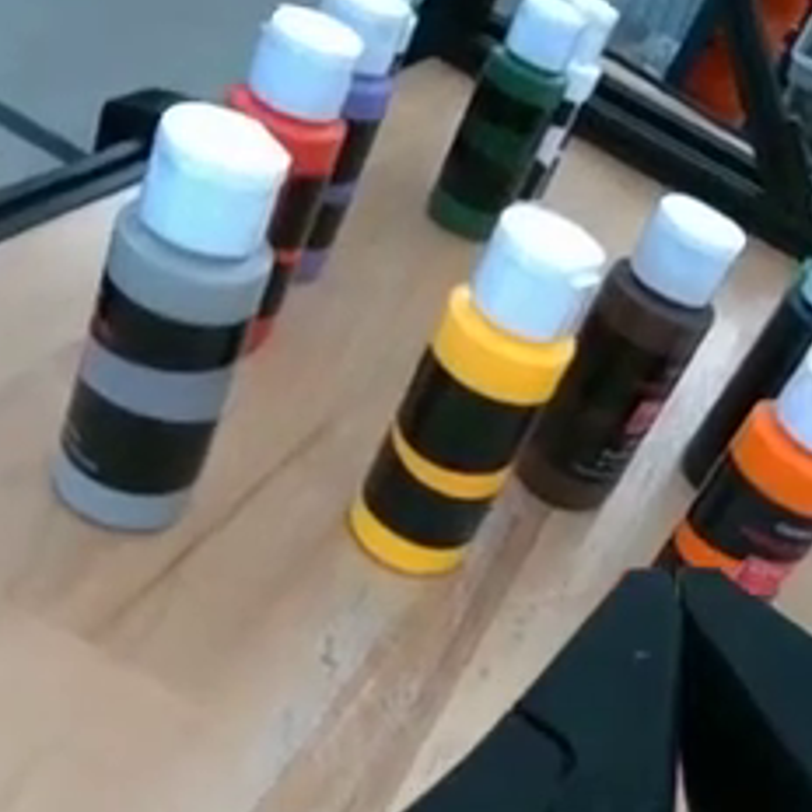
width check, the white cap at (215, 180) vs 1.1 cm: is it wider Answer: yes
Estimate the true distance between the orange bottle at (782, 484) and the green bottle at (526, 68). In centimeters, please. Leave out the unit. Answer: 23.3
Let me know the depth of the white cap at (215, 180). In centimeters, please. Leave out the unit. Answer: 22.7
